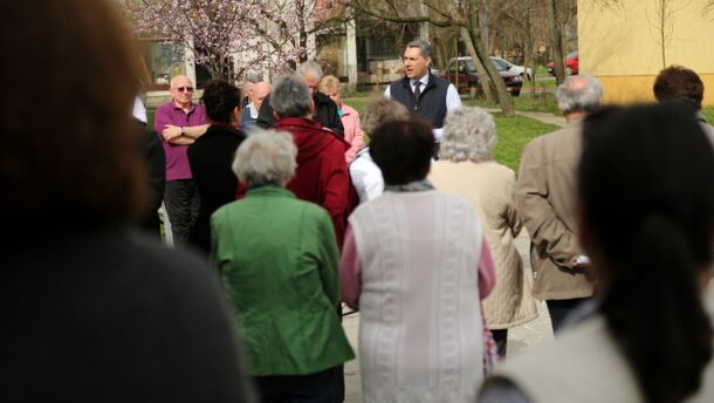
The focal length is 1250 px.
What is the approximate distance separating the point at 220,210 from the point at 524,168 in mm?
1623

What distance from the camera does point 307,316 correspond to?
5340 millimetres

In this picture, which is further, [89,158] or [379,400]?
[379,400]

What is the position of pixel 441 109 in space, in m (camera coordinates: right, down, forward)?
(0.66, -0.71, 9.68)

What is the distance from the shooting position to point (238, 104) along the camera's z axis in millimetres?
7367

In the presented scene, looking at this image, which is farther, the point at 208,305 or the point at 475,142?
the point at 475,142

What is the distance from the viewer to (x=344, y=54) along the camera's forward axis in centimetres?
6028

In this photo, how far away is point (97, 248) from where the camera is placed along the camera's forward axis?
5.88ft

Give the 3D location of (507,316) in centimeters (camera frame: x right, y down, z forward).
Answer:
(76, 58, 630)

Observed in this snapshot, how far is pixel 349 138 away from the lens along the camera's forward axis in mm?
10406

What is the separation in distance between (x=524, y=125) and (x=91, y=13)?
27.3m

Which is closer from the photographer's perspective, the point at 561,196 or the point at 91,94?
the point at 91,94

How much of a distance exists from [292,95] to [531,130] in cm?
2043

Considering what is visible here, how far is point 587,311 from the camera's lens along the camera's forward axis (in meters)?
2.08

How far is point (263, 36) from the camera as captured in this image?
2917 cm

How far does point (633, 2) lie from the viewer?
107 feet

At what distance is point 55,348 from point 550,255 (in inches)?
183

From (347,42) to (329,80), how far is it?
50240mm

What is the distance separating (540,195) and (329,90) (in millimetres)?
4729

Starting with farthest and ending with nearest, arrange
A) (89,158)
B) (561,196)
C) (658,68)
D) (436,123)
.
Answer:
(658,68), (436,123), (561,196), (89,158)

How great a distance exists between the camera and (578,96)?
6383 mm

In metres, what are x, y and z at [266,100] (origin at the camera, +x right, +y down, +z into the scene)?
(-0.65, -0.72, 8.92)

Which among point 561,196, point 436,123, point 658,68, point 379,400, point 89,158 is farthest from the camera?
point 658,68
